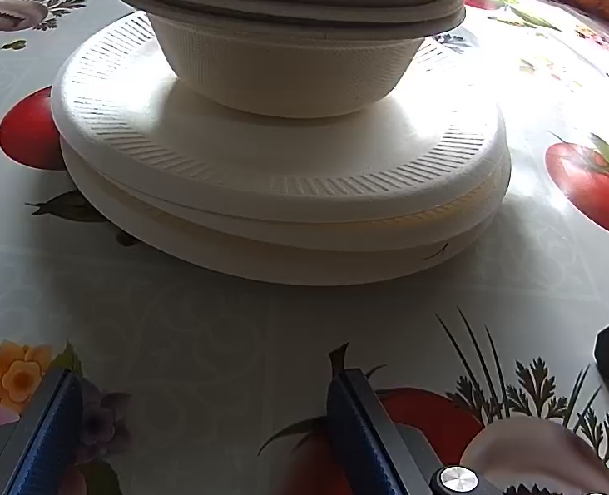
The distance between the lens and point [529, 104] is 26.5 cm.
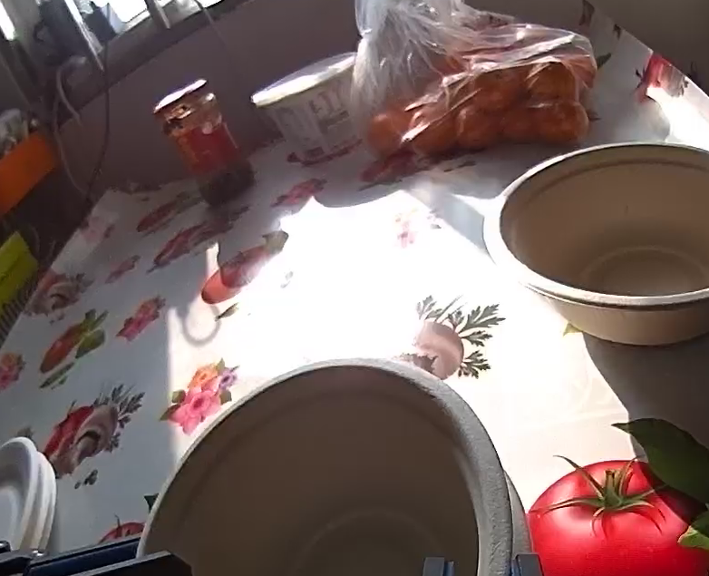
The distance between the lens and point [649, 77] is 40.0 cm.
